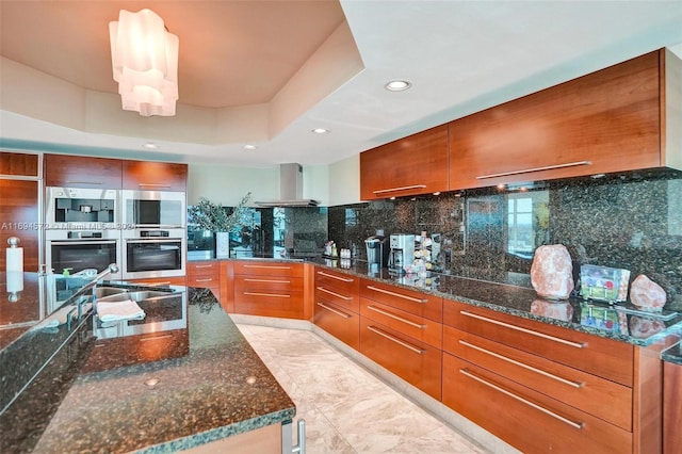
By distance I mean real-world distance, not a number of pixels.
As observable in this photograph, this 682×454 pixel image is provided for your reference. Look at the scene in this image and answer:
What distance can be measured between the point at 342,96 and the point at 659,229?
179 centimetres

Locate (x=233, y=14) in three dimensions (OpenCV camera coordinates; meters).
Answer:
(-0.57, -1.13, 1.78)

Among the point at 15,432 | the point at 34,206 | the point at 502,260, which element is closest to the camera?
the point at 15,432

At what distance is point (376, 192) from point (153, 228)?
242 centimetres

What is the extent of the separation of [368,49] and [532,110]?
3.33 ft

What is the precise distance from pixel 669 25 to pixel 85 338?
2.50 meters

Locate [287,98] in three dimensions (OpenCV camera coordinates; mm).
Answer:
(-419, -1000, 2605)

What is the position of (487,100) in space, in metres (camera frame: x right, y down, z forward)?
(0.91, -0.79, 2.09)

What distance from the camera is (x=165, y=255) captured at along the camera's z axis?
366cm

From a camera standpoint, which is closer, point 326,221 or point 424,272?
point 424,272

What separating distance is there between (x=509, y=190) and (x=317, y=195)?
2.48 m

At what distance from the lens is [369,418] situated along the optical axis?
2.12 meters

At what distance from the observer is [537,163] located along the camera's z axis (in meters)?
1.83

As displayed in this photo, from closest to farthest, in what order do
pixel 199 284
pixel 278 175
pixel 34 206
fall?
pixel 34 206 < pixel 199 284 < pixel 278 175

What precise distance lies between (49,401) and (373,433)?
1.68 metres

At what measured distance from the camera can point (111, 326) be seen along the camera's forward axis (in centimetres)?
134

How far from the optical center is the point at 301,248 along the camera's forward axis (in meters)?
4.52

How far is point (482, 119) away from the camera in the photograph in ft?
6.97

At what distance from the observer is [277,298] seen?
3.85m

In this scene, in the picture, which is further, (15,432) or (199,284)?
(199,284)

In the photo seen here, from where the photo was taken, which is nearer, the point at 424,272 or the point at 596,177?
the point at 596,177

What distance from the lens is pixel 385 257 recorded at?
10.9ft

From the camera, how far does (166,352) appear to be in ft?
3.51
